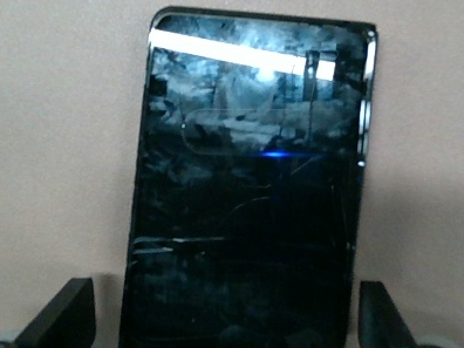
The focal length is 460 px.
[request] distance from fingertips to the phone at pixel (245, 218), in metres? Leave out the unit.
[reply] 0.039
